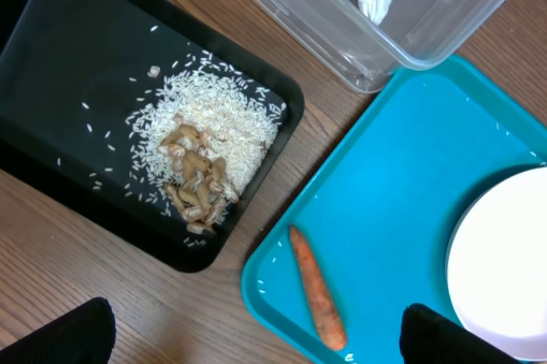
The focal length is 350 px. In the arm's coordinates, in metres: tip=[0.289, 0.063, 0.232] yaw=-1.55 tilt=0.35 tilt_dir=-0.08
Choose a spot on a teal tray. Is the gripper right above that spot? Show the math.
Teal tray: pixel (443, 137)
Going straight down, the gripper lands at: (248, 206)
Offset right in the image ≈ 0.183 m
Offset up in the image ≈ 0.064 m
Image right, in the arm's axes = (cos(yaw), sin(yaw)) = (cos(-1.55), sin(-1.55)) = (0.021, -1.000)
Image up, in the arm's axes = (-sin(yaw), cos(yaw)) = (1.000, 0.021)
Move = offset right * image right + offset up * image up = 0.183 * (0.021, -1.000) + 0.064 * (1.000, 0.021) = (0.068, -0.182) m
Goal = tip + move = (0.289, 0.063) + (0.068, -0.182) = (0.357, -0.119) m
Length of the move = sqrt(0.068^2 + (-0.182)^2) = 0.194 m
Lined up (within 0.02 m)? 0.194 >= 0.02, so no
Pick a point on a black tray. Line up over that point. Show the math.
Black tray: pixel (44, 55)
Going straight down, the gripper lands at: (248, 206)
Offset right in the image ≈ -0.184 m
Offset up in the image ≈ 0.133 m
Image right, in the arm's axes = (cos(yaw), sin(yaw)) = (cos(-1.55), sin(-1.55)) = (0.021, -1.000)
Image up, in the arm's axes = (-sin(yaw), cos(yaw)) = (1.000, 0.021)
Move = offset right * image right + offset up * image up = -0.184 * (0.021, -1.000) + 0.133 * (1.000, 0.021) = (0.129, 0.187) m
Goal = tip + move = (0.289, 0.063) + (0.129, 0.187) = (0.418, 0.250) m
Length of the move = sqrt(0.129^2 + 0.187^2) = 0.227 m
Lined up already (within 0.02 m)? 0.227 >= 0.02, so no
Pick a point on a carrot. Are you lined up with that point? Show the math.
Carrot: pixel (320, 304)
Going straight down, the gripper lands at: (248, 206)
Offset right in the image ≈ 0.067 m
Offset up in the image ≈ -0.089 m
Image right, in the arm's axes = (cos(yaw), sin(yaw)) = (cos(-1.55), sin(-1.55)) = (0.021, -1.000)
Image up, in the arm's axes = (-sin(yaw), cos(yaw)) = (1.000, 0.021)
Move = offset right * image right + offset up * image up = 0.067 * (0.021, -1.000) + (-0.089) * (1.000, 0.021) = (-0.088, -0.069) m
Goal = tip + move = (0.289, 0.063) + (-0.088, -0.069) = (0.201, -0.006) m
Length of the move = sqrt((-0.088)^2 + (-0.069)^2) = 0.112 m
Lined up (within 0.02 m)? 0.112 >= 0.02, so no
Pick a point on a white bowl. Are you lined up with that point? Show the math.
White bowl: pixel (523, 264)
Going straight down, the gripper lands at: (248, 206)
Offset right in the image ≈ 0.272 m
Offset up in the image ≈ -0.058 m
Image right, in the arm's axes = (cos(yaw), sin(yaw)) = (cos(-1.55), sin(-1.55)) = (0.021, -1.000)
Image up, in the arm's axes = (-sin(yaw), cos(yaw)) = (1.000, 0.021)
Move = offset right * image right + offset up * image up = 0.272 * (0.021, -1.000) + (-0.058) * (1.000, 0.021) = (-0.052, -0.273) m
Goal = tip + move = (0.289, 0.063) + (-0.052, -0.273) = (0.237, -0.210) m
Length of the move = sqrt((-0.052)^2 + (-0.273)^2) = 0.278 m
Lined up (within 0.02 m)? 0.278 >= 0.02, so no
